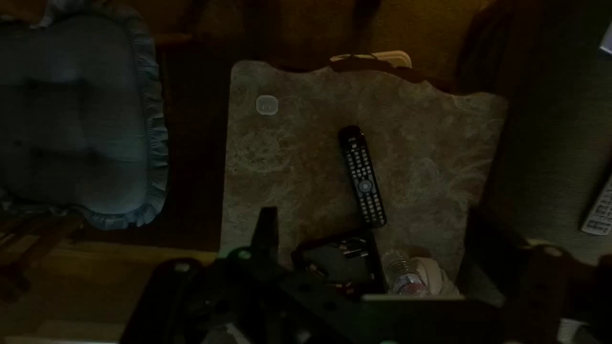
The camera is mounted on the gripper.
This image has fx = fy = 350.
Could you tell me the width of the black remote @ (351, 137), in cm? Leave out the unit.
4

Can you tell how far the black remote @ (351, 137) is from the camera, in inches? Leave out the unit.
25

